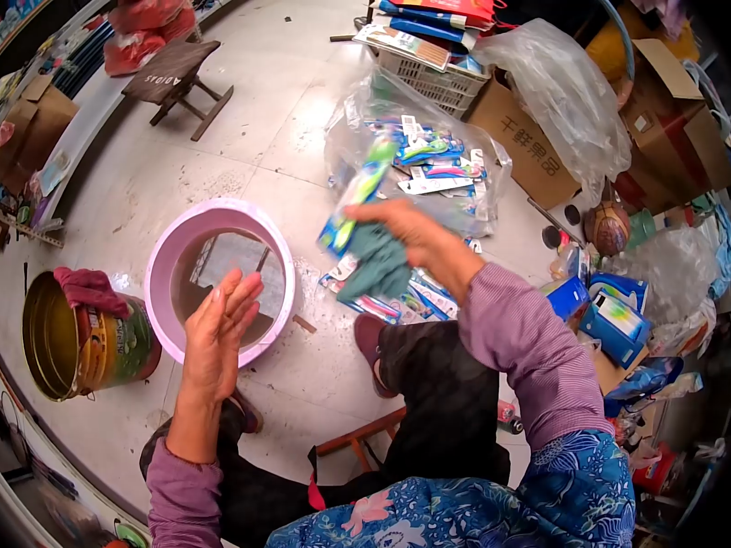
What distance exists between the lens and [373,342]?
67.4 cm

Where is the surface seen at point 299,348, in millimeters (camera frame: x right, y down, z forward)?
(-172, 197, 712)

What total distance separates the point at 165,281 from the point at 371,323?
53.3 cm

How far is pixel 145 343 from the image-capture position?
1.811ft

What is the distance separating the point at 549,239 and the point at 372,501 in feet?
3.39

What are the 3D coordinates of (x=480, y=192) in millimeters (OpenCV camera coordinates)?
(359, -249, 794)

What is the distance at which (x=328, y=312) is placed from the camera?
2.448ft

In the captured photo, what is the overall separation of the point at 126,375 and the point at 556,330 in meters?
0.83

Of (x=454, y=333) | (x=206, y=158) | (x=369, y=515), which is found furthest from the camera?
(x=206, y=158)

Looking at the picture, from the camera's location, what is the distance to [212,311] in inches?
9.46

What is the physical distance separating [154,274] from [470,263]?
663 mm

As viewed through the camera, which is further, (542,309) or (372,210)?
(372,210)

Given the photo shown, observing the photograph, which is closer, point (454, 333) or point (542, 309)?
point (542, 309)

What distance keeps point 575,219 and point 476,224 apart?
585 millimetres

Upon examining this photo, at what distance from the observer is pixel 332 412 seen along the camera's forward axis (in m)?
0.68

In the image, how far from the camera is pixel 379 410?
0.70m

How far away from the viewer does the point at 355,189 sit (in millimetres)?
357

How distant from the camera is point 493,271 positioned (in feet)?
0.94

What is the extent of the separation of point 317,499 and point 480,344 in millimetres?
302

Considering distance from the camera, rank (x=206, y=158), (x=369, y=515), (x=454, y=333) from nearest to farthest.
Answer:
(x=369, y=515)
(x=454, y=333)
(x=206, y=158)

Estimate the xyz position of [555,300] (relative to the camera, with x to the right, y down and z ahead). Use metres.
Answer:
(0.549, 0.080, 0.673)

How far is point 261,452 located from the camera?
619 millimetres
